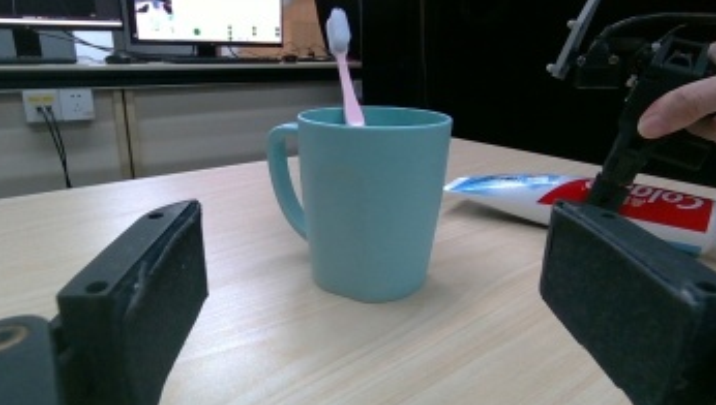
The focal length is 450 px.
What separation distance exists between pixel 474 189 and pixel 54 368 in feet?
1.201

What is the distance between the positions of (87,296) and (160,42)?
71.44 inches

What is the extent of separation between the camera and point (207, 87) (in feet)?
4.859

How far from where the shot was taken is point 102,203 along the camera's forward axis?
399 mm

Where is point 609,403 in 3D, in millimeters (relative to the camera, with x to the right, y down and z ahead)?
(103, 83, 191)

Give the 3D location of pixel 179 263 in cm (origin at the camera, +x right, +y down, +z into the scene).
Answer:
(-3.5, 1.2, 8.5)

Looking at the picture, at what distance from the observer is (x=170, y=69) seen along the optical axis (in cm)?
105.8

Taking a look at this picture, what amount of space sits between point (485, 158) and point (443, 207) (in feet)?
0.721

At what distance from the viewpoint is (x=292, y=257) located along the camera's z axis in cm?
30.8

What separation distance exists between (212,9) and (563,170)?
5.097 ft

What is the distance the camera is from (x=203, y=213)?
38.5 centimetres

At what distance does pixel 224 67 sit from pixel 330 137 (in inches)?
40.06

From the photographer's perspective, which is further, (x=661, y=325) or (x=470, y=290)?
(x=470, y=290)

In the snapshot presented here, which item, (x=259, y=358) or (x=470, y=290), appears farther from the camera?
(x=470, y=290)

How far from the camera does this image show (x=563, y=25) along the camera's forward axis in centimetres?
125.3

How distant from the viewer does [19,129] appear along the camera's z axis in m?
1.149

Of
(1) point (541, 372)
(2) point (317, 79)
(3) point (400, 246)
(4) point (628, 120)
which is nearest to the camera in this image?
(1) point (541, 372)

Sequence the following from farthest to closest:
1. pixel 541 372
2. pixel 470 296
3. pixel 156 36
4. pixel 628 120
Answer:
1. pixel 156 36
2. pixel 628 120
3. pixel 470 296
4. pixel 541 372

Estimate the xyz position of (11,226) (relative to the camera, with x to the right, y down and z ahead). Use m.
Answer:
(-0.280, 0.019, 0.342)

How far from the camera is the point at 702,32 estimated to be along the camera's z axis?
973mm

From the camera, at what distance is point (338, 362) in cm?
20.7

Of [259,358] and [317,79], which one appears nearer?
[259,358]

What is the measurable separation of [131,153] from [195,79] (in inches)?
17.71
